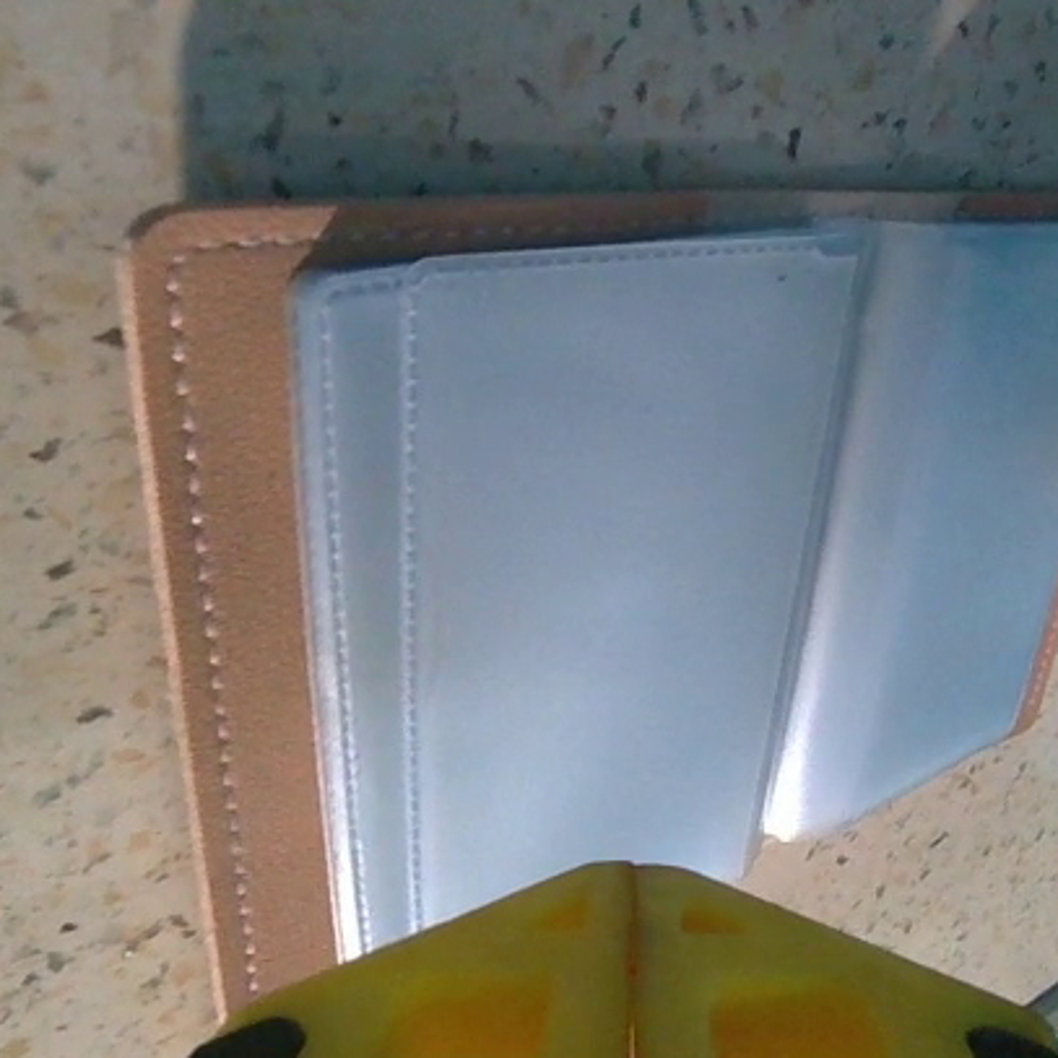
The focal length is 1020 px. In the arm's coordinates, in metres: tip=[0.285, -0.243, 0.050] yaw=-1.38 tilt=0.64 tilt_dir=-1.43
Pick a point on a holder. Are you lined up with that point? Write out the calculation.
Holder: pixel (619, 547)
Where the gripper would land if it went straight down: (476, 750)
Error right in the picture ≈ 0.019 m
Error up in the picture ≈ 0.021 m
Picture right, in the arm's axes = (cos(yaw), sin(yaw)) = (cos(-1.38), sin(-1.38)) = (0.190, -0.982)
Picture up, in the arm's axes = (-sin(yaw), cos(yaw)) = (0.982, 0.190)
Move = error right × picture right + error up × picture up = 0.019 × (0.190, -0.982) + 0.021 × (0.982, 0.190) = (0.024, -0.015) m
New position = tip + move = (0.285, -0.243) + (0.024, -0.015) = (0.309, -0.258) m
Distance to move = √(0.024² + (-0.015)²) = 0.028 m
Lined up (within 0.02 m)? 0.028 ≥ 0.02, so no
